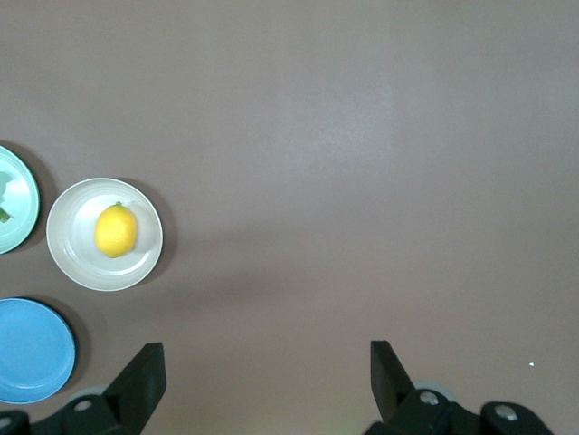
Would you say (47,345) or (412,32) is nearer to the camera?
(412,32)

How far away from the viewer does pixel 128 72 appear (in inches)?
23.25

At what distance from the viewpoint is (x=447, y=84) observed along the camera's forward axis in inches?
23.67

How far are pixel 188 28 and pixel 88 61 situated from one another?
0.588 ft

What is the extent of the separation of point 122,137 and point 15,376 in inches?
19.19

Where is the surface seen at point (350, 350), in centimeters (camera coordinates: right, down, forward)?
(11.1, 24.7, 65.8)

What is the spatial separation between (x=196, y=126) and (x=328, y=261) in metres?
0.332

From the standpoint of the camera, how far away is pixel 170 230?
0.625 meters

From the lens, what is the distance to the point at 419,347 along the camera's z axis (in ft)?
2.163

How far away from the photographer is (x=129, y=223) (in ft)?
1.899

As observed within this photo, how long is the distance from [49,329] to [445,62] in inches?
33.45

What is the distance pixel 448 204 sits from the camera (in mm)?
627

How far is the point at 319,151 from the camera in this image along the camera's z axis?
2.008ft

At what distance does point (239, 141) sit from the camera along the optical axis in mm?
608

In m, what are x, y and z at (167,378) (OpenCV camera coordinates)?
(-0.234, 0.301, 0.659)

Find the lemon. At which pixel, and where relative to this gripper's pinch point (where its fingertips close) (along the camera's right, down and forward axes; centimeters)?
(116, 230), offset (-27.1, -4.1, 39.7)

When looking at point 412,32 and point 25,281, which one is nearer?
point 412,32
